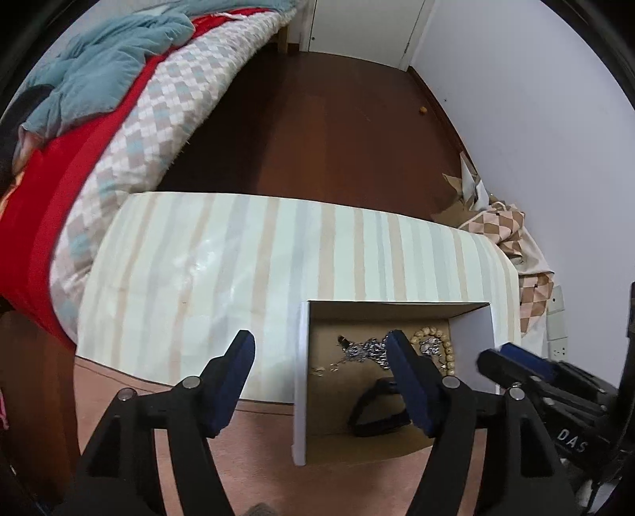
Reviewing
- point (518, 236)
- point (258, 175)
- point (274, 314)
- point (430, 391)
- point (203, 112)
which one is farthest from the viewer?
point (258, 175)

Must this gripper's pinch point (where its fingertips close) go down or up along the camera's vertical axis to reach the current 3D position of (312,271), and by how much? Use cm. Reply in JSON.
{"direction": "up", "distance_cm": 3.3}

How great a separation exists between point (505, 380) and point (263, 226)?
0.863 ft

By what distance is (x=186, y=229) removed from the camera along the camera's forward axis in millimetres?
247

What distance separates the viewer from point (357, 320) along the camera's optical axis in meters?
0.233

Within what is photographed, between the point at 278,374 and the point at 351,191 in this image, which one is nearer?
the point at 278,374

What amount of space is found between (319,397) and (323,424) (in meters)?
0.029

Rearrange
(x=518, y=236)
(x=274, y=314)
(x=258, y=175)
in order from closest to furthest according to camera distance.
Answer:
(x=274, y=314)
(x=518, y=236)
(x=258, y=175)

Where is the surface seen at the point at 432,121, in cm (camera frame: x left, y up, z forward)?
(-71.1, 92.7, 120.5)

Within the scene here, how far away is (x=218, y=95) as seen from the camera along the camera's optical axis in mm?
418

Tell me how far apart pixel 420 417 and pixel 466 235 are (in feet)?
1.006

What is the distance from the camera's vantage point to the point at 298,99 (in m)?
1.070

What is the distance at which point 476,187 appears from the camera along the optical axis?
2.217 ft

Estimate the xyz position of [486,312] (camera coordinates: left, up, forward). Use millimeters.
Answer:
(-160, -42, 191)

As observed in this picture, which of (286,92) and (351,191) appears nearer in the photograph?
(351,191)

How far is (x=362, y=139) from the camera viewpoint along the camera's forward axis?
3.291 ft

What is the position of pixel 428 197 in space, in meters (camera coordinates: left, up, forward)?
(-0.468, 0.309, 0.937)

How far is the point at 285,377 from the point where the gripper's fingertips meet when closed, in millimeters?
108

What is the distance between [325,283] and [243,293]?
3.29 inches

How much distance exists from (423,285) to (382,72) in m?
2.003

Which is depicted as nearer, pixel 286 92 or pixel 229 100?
pixel 229 100

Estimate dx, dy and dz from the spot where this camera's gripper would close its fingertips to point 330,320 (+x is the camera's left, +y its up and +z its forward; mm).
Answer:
(-11, -14, 98)

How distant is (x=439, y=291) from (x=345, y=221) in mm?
140

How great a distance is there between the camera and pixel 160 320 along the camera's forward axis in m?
0.207

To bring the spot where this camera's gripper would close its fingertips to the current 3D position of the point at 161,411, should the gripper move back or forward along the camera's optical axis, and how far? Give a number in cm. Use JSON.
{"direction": "back", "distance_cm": 7.4}

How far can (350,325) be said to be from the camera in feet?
0.766

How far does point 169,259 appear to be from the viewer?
0.758ft
